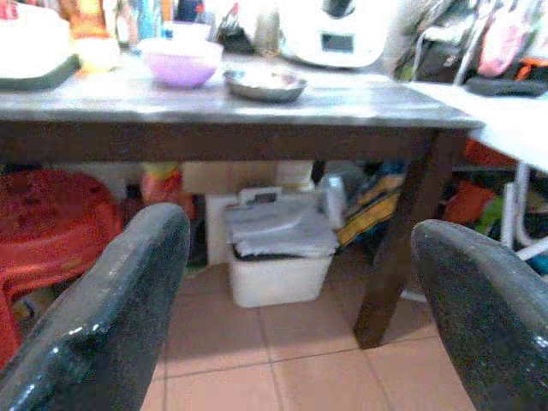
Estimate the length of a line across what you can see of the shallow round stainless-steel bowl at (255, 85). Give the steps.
Real span ≈ 13.0 cm
Edges: (225, 83), (303, 89)
Span in pixels = sqrt((303 - 225)^2 + (89 - 83)^2) = 78 px
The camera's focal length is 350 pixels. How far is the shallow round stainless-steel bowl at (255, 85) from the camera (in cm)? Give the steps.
Depth = focal length * real span / span in pixels = 350 * 13.0 / 78 = 58.3 cm
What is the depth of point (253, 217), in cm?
108.2
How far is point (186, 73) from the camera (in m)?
0.57
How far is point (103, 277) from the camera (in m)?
0.06
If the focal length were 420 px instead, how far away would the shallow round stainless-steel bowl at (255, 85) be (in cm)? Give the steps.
Depth = focal length * real span / span in pixels = 420 * 13.0 / 78 = 70.0 cm
